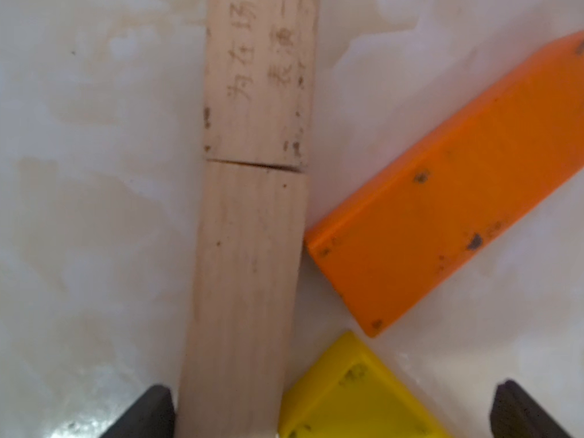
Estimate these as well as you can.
### For a viewer looking at a mirror reflection of this photo, which item sits on the left-hand side, the yellow painted block located at (x=356, y=426) or the orange block located at (x=517, y=141)? Return JSON.
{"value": "the orange block"}

### With a gradient filter shading the upper part of the frame, which of the yellow painted block located at (x=356, y=426) or the orange block located at (x=517, y=141) receives heavier shading? Return JSON.
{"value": "the orange block"}

### If the orange block located at (x=517, y=141) is the target, which direction of camera turn would worsen the aim, right or left? Return JSON.
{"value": "left"}

